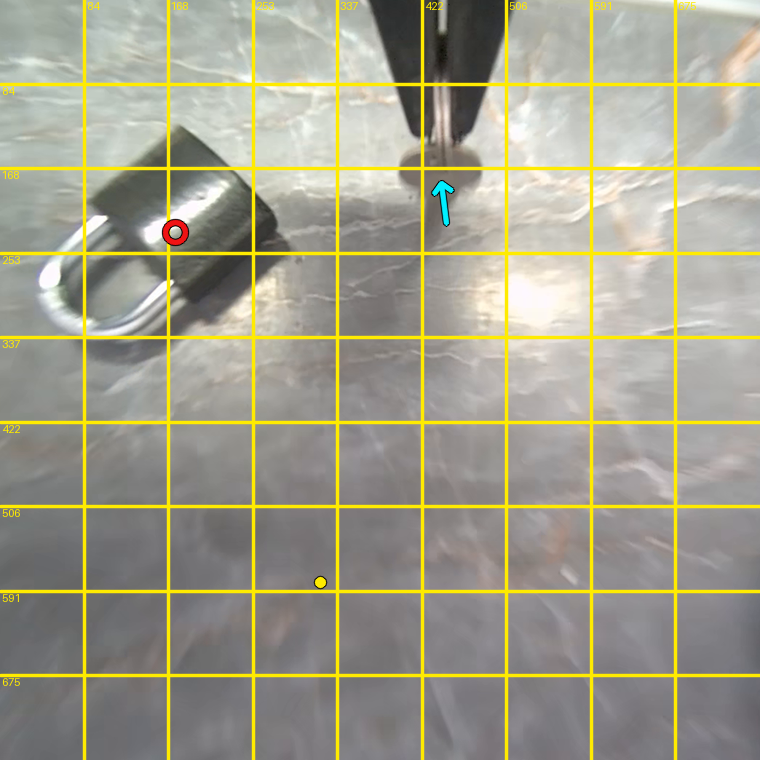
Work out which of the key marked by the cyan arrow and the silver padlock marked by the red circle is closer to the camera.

The silver padlock.

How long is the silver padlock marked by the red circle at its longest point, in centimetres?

5.2 centimetres.

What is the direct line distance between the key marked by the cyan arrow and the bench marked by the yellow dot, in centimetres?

10.3 centimetres.

